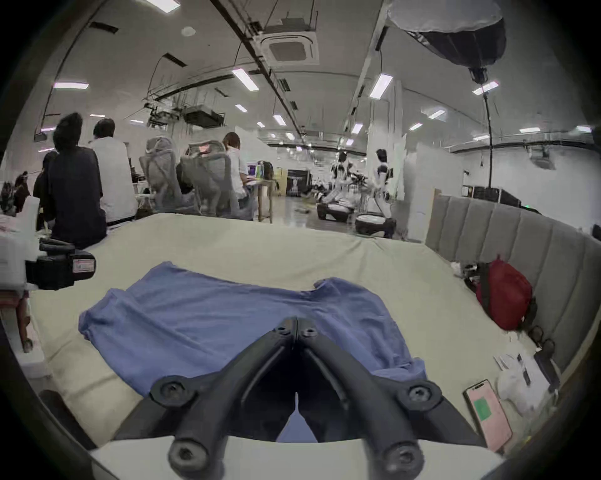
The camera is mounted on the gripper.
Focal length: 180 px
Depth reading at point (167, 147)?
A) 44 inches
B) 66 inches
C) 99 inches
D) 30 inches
A

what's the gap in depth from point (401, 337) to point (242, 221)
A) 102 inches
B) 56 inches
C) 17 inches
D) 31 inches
D

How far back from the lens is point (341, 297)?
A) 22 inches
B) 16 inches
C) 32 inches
B

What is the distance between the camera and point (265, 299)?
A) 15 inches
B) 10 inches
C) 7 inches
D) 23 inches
A

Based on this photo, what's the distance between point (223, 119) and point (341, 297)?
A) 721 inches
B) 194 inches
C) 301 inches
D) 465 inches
C

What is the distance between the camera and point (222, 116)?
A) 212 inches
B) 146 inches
A

